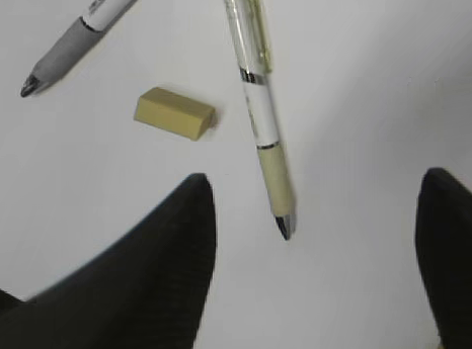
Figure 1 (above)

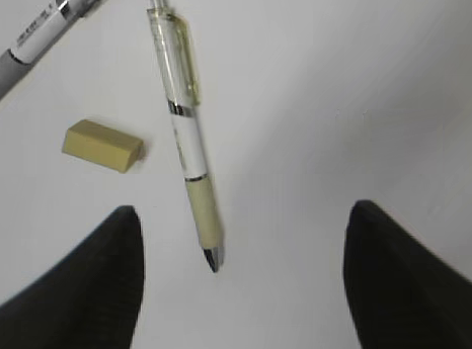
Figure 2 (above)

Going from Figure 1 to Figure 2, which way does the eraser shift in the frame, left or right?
left

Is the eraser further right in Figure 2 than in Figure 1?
no

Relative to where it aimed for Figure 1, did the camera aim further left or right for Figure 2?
right

